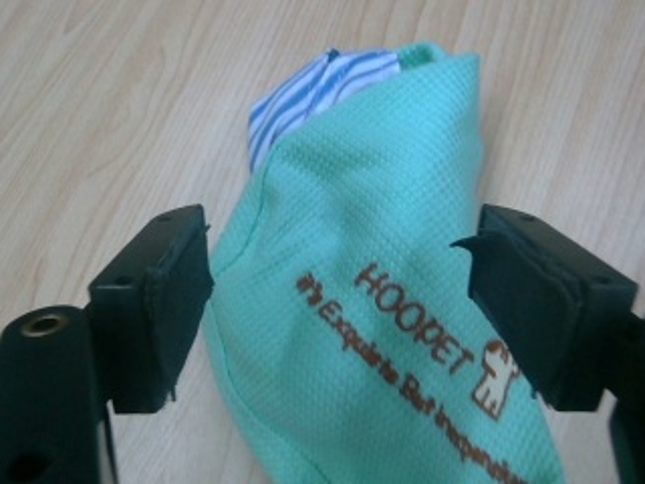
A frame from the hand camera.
distance camera the cloth @ (367, 212)
Use a full sentence.
From the lens, the cloth @ (367, 212) is about 139 mm away.
Tell me which of point (285, 301) and point (470, 33) sits nearer to the lens. Use a full sentence.
When point (285, 301) and point (470, 33) are compared by distance to the camera, the closer is point (285, 301).
Point (11, 65) and point (75, 359): which is further from the camera? Use a full sentence.
In terms of distance to the camera, between point (11, 65) and point (75, 359) the larger belongs to point (11, 65).
Tell me how far into the scene point (341, 430) sits, measured from the camera. Use a full sentence.
Point (341, 430) lies at roughly 133 mm from the camera.
Less than 300 mm between the lens and point (23, 188)? Reply YES or NO.
YES
